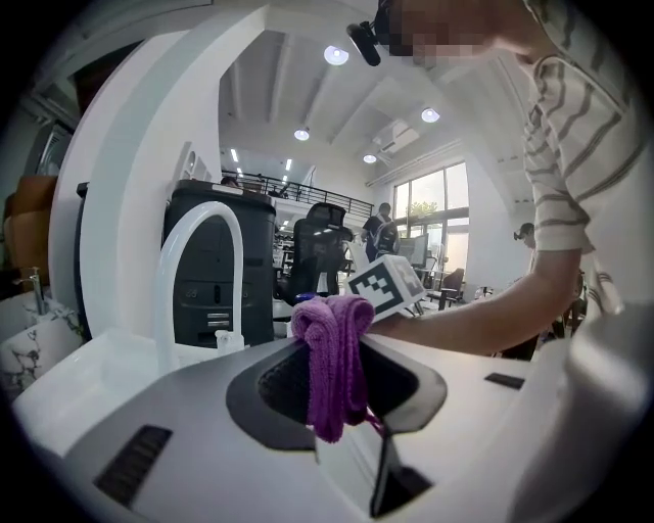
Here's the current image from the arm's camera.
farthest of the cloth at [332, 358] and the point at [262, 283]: The point at [262, 283].
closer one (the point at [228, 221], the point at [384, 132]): The point at [228, 221].
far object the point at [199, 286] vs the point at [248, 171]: The point at [248, 171].
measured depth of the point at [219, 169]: 8.1 feet.
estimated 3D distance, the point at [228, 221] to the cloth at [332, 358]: 0.7 feet.
